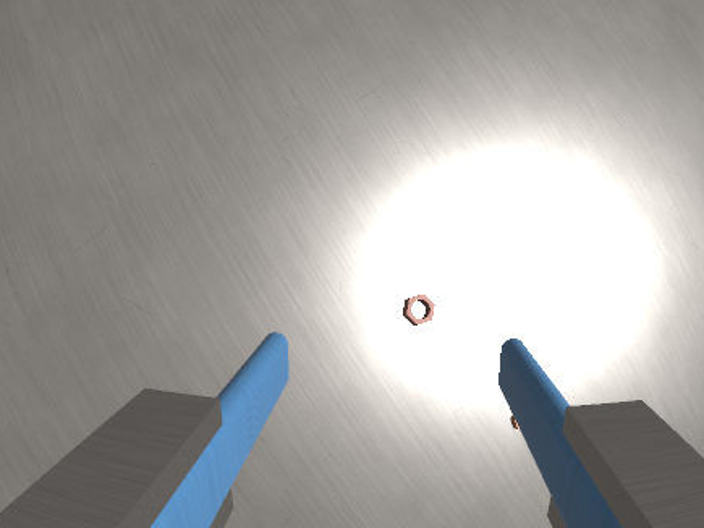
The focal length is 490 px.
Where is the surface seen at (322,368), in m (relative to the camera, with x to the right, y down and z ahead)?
(-0.013, 0.046, 0.215)

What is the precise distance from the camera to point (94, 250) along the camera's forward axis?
0.199 metres

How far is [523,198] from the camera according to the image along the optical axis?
0.251 m

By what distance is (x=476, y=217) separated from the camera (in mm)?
243

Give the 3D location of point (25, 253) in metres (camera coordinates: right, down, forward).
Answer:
(-0.148, -0.001, 0.191)

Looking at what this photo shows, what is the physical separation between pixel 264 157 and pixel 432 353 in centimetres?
12.0

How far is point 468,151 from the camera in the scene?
247mm

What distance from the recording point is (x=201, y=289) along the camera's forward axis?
0.683 ft

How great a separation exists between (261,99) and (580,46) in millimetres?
213

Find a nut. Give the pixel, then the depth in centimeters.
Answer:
[428, 308], 22.6 centimeters

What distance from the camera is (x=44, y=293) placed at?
0.627 feet

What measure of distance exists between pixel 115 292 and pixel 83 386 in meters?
0.044

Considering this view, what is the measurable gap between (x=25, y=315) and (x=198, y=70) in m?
0.141

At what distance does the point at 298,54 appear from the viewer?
23.4 centimetres

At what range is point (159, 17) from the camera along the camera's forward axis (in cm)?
21.9
